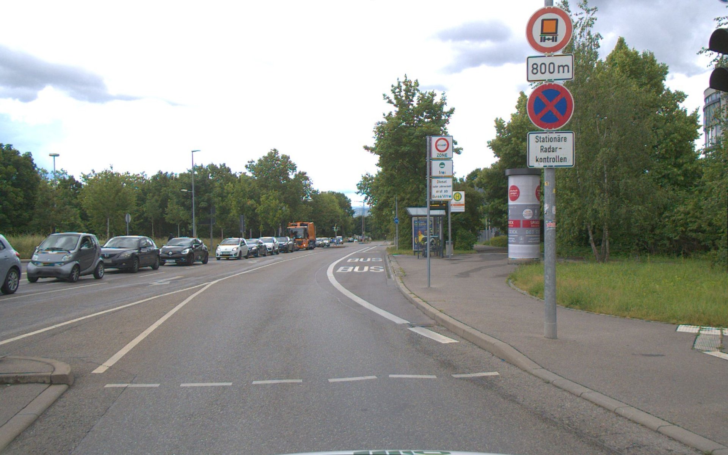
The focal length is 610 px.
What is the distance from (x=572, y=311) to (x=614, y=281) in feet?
13.0

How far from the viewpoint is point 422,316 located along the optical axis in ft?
37.7

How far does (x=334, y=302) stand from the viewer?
1382 centimetres

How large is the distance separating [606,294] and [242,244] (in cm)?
3300

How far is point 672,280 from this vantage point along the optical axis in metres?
14.4

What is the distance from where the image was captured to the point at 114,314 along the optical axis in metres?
11.7

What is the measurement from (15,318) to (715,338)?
11720mm

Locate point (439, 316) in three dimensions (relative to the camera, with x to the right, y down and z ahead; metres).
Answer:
(1.20, 1.52, 10.58)

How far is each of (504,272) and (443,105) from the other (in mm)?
21954

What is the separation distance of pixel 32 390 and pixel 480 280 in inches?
574

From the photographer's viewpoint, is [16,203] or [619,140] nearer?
[619,140]

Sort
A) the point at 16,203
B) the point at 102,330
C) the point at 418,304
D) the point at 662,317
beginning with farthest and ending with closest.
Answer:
the point at 16,203
the point at 418,304
the point at 662,317
the point at 102,330

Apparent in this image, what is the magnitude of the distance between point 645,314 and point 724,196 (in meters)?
7.76

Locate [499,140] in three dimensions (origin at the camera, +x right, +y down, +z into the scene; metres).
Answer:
(9.25, -5.71, 43.81)

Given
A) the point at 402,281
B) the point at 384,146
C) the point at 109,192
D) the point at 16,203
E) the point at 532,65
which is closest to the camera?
the point at 532,65

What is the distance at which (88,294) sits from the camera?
1527 cm

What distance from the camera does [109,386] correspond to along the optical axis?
6361 millimetres

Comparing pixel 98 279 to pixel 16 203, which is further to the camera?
pixel 16 203

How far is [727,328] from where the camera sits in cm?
978

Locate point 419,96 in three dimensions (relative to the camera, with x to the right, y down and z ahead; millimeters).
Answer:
(3435, -8490, 42667)

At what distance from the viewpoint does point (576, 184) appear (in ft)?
77.9

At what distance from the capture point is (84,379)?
21.4 ft

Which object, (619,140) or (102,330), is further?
(619,140)
